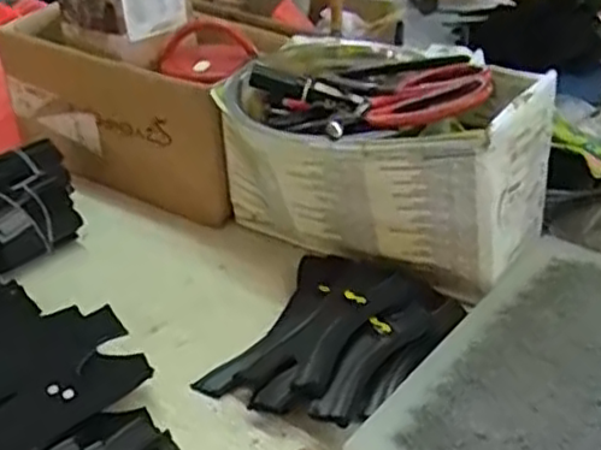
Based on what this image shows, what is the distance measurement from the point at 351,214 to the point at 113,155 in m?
0.288

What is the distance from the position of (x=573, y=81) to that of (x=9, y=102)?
683 mm

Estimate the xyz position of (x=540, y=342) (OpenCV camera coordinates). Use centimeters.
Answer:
(17.5, 8.6, 56.7)

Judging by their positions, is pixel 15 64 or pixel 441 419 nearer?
pixel 441 419

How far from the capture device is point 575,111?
32.64 inches

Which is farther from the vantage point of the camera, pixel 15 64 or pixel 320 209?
pixel 15 64

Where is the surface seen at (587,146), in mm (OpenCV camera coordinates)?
(256, -70, 695)

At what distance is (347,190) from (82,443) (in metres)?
0.273

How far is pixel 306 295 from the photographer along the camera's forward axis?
2.130ft

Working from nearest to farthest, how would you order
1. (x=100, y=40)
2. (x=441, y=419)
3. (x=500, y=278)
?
(x=441, y=419)
(x=500, y=278)
(x=100, y=40)

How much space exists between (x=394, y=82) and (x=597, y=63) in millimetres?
473

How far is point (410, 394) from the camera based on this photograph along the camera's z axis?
1.723 feet

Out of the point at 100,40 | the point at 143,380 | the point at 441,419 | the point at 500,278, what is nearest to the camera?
the point at 441,419

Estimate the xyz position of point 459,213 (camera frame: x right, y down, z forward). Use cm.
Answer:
(12.4, -0.9, 61.1)

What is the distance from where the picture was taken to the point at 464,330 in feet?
1.906

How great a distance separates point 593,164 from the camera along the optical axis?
0.683m

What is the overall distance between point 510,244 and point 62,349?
1.185 ft

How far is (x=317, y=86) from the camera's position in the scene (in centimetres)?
65.6

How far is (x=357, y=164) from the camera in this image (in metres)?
0.600

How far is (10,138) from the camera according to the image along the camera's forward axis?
0.863 m

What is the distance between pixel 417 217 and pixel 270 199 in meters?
0.147

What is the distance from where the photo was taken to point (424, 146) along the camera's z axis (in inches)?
22.31

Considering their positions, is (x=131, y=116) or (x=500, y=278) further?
(x=131, y=116)
